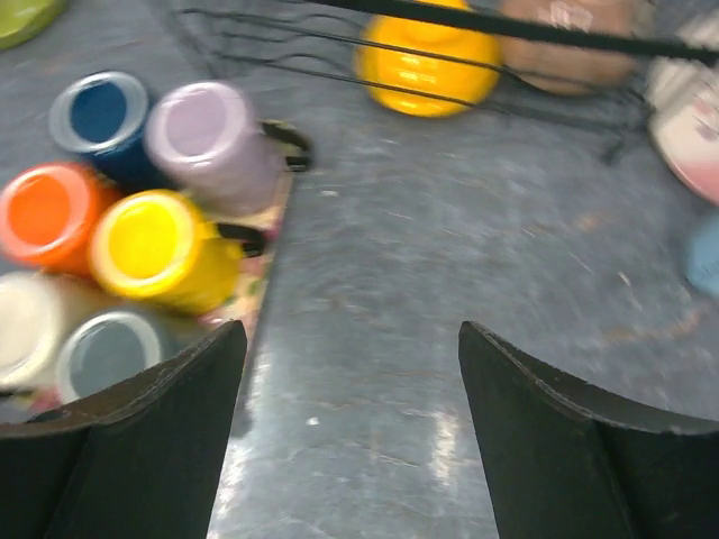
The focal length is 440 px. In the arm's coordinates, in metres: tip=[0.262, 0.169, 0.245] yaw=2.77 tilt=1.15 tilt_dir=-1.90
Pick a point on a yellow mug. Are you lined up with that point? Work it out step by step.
Yellow mug: pixel (158, 253)
Going straight down, the gripper lands at: (382, 370)
Error right in the picture ≈ -0.154 m
Error up in the picture ≈ 0.079 m
Picture right, in the arm's axes = (cos(yaw), sin(yaw)) = (cos(2.77), sin(2.77)) = (-0.932, 0.363)
Picture up, in the arm's axes = (-sin(yaw), cos(yaw)) = (-0.363, -0.932)
Move = error right × picture right + error up × picture up = -0.154 × (-0.932, 0.363) + 0.079 × (-0.363, -0.932) = (0.115, -0.130) m
New position = tip + move = (0.262, 0.169) + (0.115, -0.130) = (0.377, 0.039) m
Distance to move = √(0.115² + (-0.130)²) = 0.174 m
Lined up (within 0.02 m)? 0.174 ≥ 0.02, so no
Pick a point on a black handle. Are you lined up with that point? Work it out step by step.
Black handle: pixel (300, 156)
Going straight down, the gripper lands at: (382, 370)
Error right in the picture ≈ -0.067 m
Error up in the picture ≈ 0.186 m
Picture right, in the arm's axes = (cos(yaw), sin(yaw)) = (cos(2.77), sin(2.77)) = (-0.932, 0.363)
Picture up, in the arm's axes = (-sin(yaw), cos(yaw)) = (-0.363, -0.932)
Move = error right × picture right + error up × picture up = -0.067 × (-0.932, 0.363) + 0.186 × (-0.363, -0.932) = (-0.005, -0.198) m
New position = tip + move = (0.262, 0.169) + (-0.005, -0.198) = (0.257, -0.029) m
Distance to move = √((-0.005)² + (-0.198)²) = 0.198 m
Lined up (within 0.02 m)? 0.198 ≥ 0.02, so no
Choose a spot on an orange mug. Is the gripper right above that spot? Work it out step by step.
Orange mug: pixel (53, 204)
Going straight down, the gripper lands at: (382, 370)
Error right in the picture ≈ -0.243 m
Error up in the picture ≈ 0.121 m
Picture right, in the arm's axes = (cos(yaw), sin(yaw)) = (cos(2.77), sin(2.77)) = (-0.932, 0.363)
Picture up, in the arm's axes = (-sin(yaw), cos(yaw)) = (-0.363, -0.932)
Move = error right × picture right + error up × picture up = -0.243 × (-0.932, 0.363) + 0.121 × (-0.363, -0.932) = (0.183, -0.201) m
New position = tip + move = (0.262, 0.169) + (0.183, -0.201) = (0.445, -0.032) m
Distance to move = √(0.183² + (-0.201)²) = 0.272 m
Lined up (within 0.02 m)? 0.272 ≥ 0.02, so no
